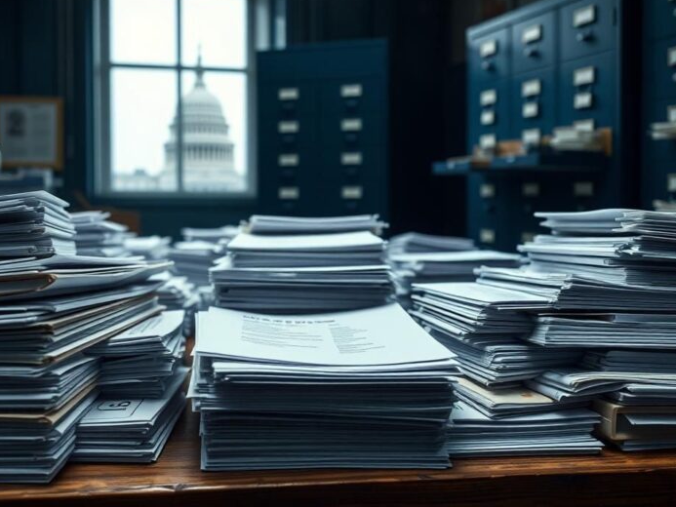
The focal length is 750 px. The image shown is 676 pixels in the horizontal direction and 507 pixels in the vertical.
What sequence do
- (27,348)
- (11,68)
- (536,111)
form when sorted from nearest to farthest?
(27,348)
(536,111)
(11,68)

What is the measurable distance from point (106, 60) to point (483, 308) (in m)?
5.27

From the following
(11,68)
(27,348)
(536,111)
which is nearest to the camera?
(27,348)

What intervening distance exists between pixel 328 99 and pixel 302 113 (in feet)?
0.63

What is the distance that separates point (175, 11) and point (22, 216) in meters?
5.27

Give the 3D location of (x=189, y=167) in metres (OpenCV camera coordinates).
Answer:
(-1.12, -0.65, 5.68)

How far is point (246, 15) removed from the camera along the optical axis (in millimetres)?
5797

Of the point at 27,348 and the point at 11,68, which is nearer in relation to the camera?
the point at 27,348

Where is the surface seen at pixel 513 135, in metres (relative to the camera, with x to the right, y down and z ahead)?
(0.87, -0.59, 3.74)

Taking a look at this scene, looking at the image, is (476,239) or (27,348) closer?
(27,348)

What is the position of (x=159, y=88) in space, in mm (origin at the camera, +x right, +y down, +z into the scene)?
(-1334, -1236, 5593)

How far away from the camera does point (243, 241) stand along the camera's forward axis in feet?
3.67

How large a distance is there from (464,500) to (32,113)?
5.08m

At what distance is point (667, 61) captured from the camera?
9.21 ft

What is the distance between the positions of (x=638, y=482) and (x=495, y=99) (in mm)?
3390

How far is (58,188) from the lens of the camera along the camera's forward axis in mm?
5151

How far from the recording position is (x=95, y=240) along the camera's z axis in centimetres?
133

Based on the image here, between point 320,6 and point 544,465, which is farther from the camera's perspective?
point 320,6

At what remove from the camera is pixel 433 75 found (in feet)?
18.8

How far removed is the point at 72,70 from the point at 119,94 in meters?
0.43

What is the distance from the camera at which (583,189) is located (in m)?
3.21

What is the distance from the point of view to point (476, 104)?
410 centimetres

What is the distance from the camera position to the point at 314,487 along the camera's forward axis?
2.13 ft
